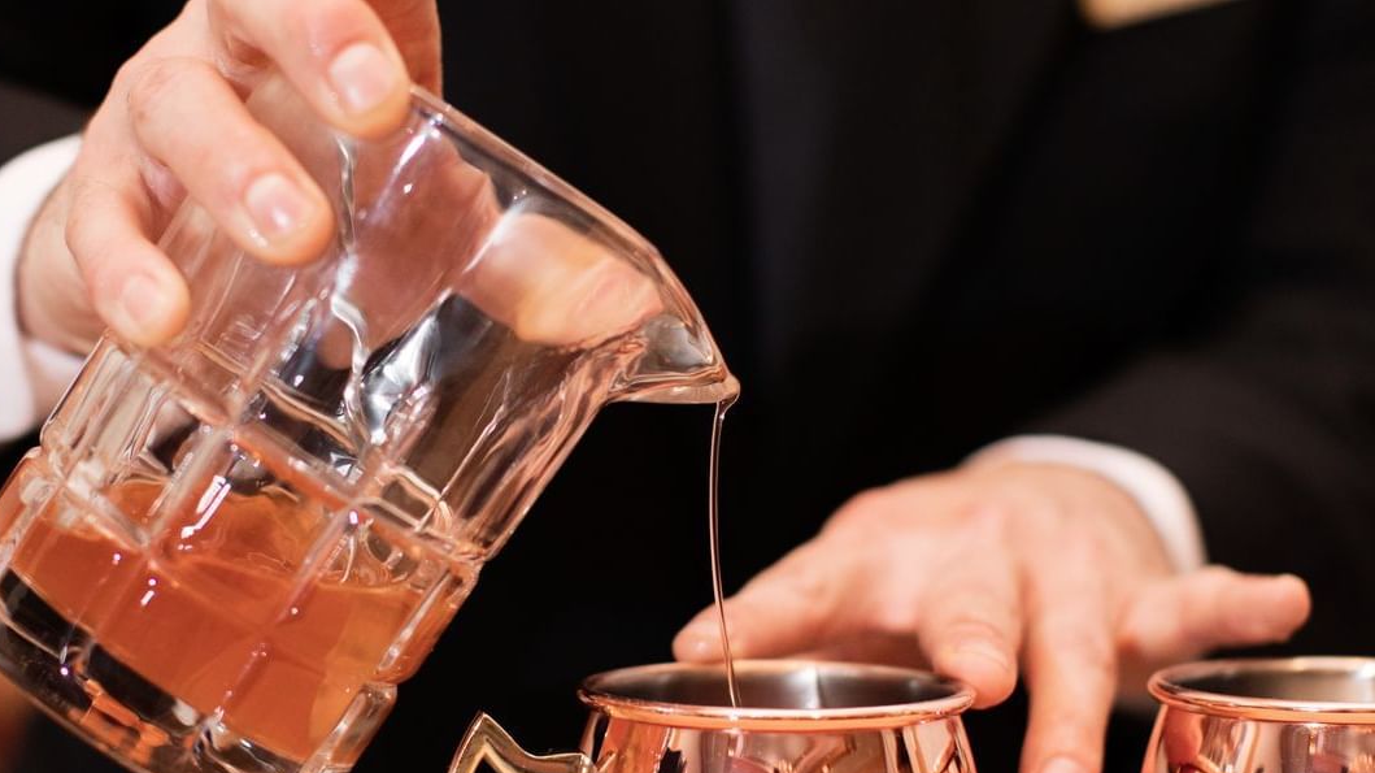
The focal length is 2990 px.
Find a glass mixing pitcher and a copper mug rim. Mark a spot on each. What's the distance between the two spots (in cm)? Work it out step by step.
Glass mixing pitcher: at (316, 463), depth ~ 59.9 cm
Copper mug rim: at (778, 696), depth ~ 67.4 cm
Difference across the image ~ 11.1 cm
Depth difference = 67.4 - 59.9 = 7.5 cm
Total distance = sqrt(difference across the image**2 + depth difference**2) = sqrt(11.1**2 + 7.5**2) = 13.4 cm
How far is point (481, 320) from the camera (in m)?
0.590
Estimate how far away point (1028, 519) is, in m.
0.784
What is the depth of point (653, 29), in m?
0.881
